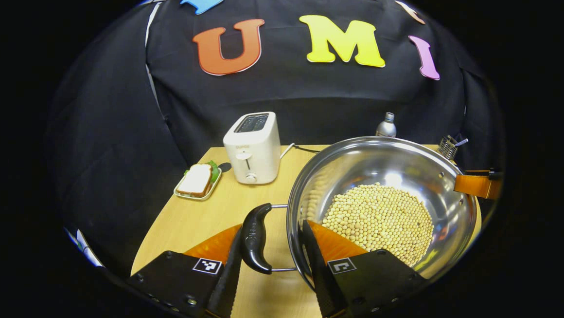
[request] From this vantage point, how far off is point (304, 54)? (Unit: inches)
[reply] It's 18.2 inches away.
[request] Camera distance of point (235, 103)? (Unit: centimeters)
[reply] Roughly 58.3 centimeters from the viewpoint.
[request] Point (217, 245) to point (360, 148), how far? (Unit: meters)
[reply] About 0.211 meters.
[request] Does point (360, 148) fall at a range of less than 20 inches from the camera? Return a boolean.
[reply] true
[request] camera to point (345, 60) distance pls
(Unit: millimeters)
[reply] Depth: 457 millimeters.
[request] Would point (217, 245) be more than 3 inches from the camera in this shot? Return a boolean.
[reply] true
